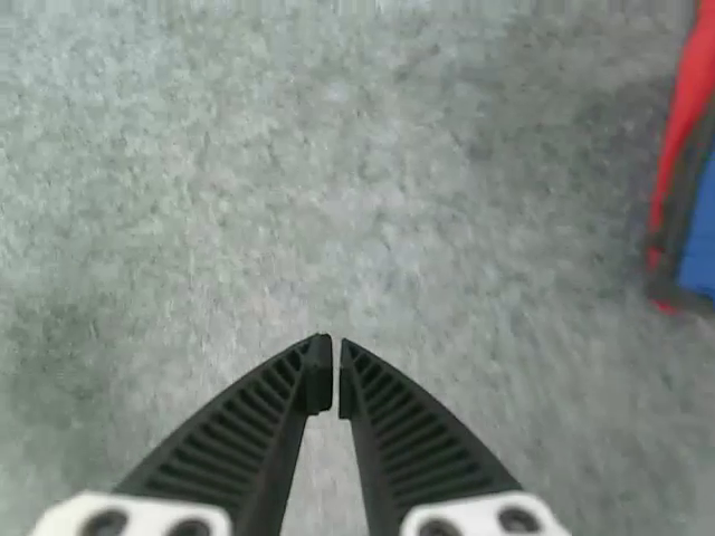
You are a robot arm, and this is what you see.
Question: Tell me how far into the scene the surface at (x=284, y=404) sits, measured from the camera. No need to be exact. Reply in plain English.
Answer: 11 cm or so.

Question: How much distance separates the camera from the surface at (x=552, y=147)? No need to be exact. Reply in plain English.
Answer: The surface at (x=552, y=147) sits about 23 cm away.

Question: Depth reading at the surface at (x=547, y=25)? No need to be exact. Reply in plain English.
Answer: Depth: 22 cm.

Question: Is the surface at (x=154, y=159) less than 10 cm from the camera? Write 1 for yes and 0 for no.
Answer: 0

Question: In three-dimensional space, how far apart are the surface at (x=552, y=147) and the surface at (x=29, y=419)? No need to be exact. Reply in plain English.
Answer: roughly 30 cm

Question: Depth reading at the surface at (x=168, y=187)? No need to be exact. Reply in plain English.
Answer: 25 cm.

